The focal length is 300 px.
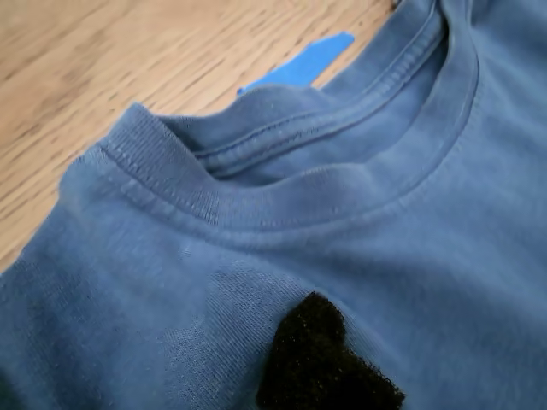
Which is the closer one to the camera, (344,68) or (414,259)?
(414,259)

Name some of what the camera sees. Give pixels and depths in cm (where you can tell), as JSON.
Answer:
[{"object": "collar", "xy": [282, 200]}, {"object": "small blue tape scrap", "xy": [298, 64], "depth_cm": 12.8}]

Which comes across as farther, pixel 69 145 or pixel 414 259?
pixel 69 145

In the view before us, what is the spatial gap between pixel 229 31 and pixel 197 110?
49mm

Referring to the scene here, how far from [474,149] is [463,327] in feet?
0.206

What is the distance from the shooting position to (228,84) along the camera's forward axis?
0.407 feet

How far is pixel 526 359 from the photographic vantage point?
0.231ft

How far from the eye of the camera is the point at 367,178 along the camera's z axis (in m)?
0.097

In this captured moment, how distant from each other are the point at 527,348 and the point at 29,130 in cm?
17.5

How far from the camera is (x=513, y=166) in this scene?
0.333ft

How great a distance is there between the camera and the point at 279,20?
0.141m

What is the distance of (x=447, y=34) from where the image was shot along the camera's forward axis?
12.1 cm

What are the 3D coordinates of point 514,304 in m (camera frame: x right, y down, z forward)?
(0.062, 0.026, 0.076)

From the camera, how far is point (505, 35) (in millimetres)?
126

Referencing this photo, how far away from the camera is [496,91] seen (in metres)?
0.114

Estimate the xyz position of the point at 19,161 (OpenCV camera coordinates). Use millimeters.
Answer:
(-94, -15, 109)

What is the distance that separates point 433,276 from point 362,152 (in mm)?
47
